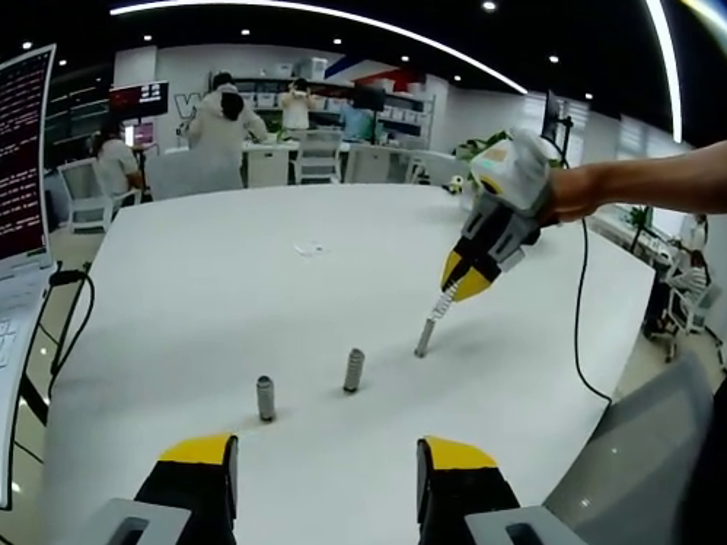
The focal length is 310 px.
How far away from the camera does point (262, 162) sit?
278.9 cm

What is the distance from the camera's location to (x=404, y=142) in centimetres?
644.0

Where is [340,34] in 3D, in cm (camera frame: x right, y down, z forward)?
(-30.9, -465.1, 466.6)

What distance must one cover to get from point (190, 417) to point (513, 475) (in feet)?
1.111

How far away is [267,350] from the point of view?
359mm

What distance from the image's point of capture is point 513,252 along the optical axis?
0.985ft

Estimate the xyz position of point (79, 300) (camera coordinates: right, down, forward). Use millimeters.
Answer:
(-490, 36, 365)

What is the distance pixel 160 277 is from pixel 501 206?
1.799ft

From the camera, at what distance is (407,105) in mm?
6188

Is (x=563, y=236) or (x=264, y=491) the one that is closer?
(x=264, y=491)

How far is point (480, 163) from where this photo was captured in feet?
0.920

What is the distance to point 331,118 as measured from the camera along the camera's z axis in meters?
5.465

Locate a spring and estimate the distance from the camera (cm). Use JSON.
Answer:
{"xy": [450, 295], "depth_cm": 35.4}

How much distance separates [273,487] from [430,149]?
750.3cm

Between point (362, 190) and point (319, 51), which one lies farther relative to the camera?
point (319, 51)

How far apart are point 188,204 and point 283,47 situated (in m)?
5.734

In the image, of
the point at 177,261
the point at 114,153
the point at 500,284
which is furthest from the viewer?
the point at 114,153

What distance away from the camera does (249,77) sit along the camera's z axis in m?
4.504
